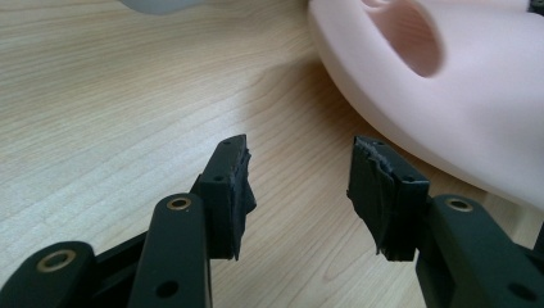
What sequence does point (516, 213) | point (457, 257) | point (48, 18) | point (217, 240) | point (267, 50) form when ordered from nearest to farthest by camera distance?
1. point (457, 257)
2. point (217, 240)
3. point (48, 18)
4. point (267, 50)
5. point (516, 213)

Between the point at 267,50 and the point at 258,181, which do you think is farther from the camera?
the point at 267,50

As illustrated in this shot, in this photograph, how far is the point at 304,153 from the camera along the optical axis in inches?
7.43

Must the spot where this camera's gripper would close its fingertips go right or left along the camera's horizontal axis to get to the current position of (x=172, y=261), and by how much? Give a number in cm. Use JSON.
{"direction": "left", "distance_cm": 3.0}

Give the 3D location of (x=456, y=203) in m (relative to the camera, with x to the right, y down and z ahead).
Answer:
(0.048, 0.013, 0.071)

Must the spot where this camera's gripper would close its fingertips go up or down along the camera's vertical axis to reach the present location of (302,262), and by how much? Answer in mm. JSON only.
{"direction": "down", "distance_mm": 57}

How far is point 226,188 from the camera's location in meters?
0.07

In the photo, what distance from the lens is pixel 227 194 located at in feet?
0.25

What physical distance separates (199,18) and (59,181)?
13.4 cm

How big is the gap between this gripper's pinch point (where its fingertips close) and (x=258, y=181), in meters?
0.06

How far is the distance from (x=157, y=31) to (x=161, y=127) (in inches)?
2.65

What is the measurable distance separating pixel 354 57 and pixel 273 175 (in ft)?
0.27

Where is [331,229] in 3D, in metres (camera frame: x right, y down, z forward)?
(0.039, 0.048, 0.177)

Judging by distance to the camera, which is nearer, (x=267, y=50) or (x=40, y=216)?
(x=40, y=216)

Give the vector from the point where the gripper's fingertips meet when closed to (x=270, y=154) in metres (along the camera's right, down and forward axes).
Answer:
(-0.011, -0.006, 0.065)

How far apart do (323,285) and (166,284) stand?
13.3 cm

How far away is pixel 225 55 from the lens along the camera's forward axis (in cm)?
19.0

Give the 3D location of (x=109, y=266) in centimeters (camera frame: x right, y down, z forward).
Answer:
(-3.8, 2.6, 6.4)

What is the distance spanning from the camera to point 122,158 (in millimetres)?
142

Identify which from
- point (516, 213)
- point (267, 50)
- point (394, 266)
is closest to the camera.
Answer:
point (394, 266)

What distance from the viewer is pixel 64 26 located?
0.504ft

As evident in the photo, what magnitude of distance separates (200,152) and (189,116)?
23 mm

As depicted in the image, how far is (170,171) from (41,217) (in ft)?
0.19

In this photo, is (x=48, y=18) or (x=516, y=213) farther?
(x=516, y=213)

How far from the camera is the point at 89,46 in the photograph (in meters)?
0.15

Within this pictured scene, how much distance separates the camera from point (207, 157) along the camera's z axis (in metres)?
0.16

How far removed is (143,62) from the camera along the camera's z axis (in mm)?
165
